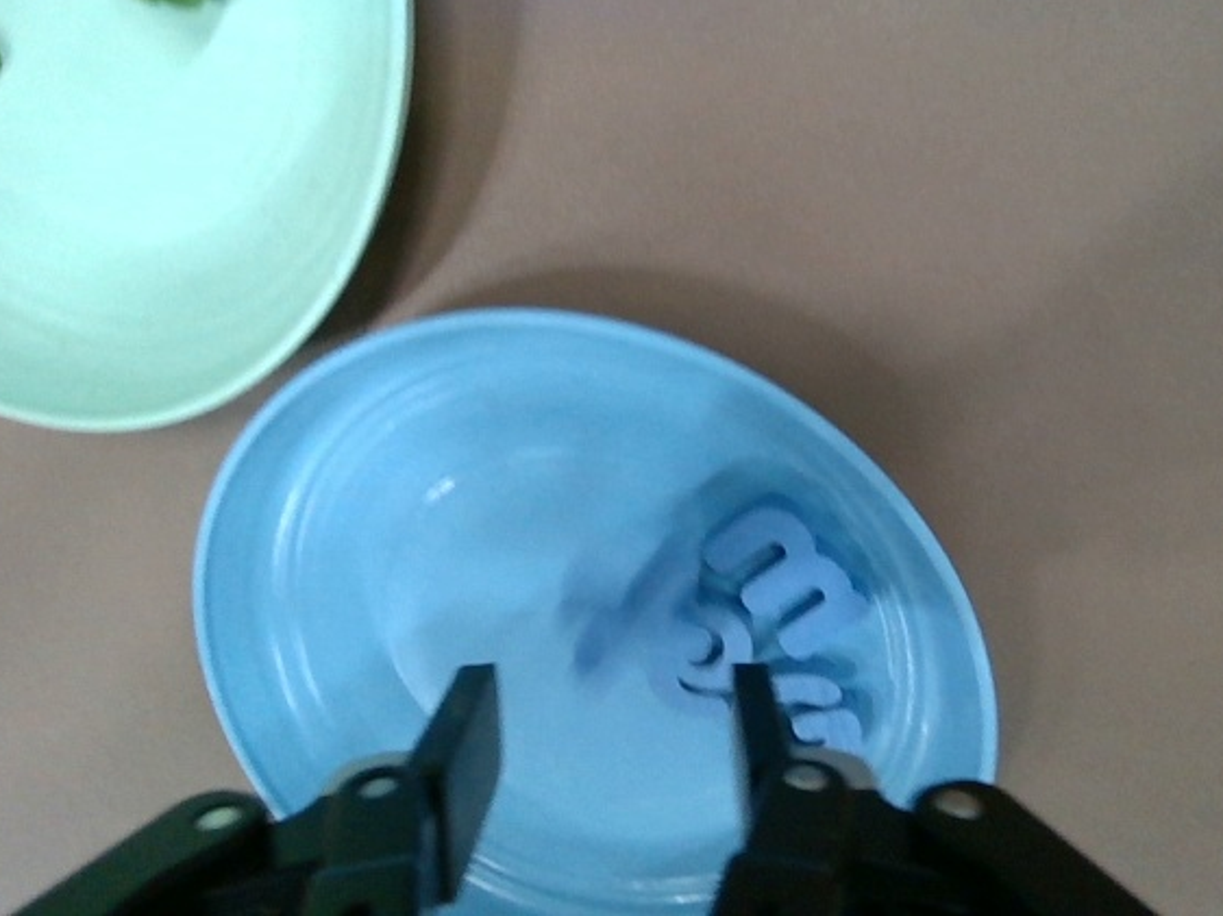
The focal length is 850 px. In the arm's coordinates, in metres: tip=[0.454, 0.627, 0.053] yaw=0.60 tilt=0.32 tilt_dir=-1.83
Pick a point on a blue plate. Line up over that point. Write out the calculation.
Blue plate: at (486, 486)
Where the gripper would land: (671, 574)
Gap right in the image ≈ -0.048 m
Gap up in the image ≈ 0.020 m
Image right, in the arm's axes = (cos(yaw), sin(yaw)) = (cos(0.60), sin(0.60)) = (0.825, 0.565)
Image up, in the arm's axes = (-sin(yaw), cos(yaw)) = (-0.565, 0.825)
Move = gap right × image right + gap up × image up = -0.048 × (0.825, 0.565) + 0.020 × (-0.565, 0.825) = (-0.051, -0.011) m
New position = tip + move = (0.454, 0.627) + (-0.051, -0.011) = (0.403, 0.616) m
Length of the move = √((-0.051)² + (-0.011)²) = 0.052 m
Lined up before the move (within 0.02 m)? 0.052 ≥ 0.02, so no
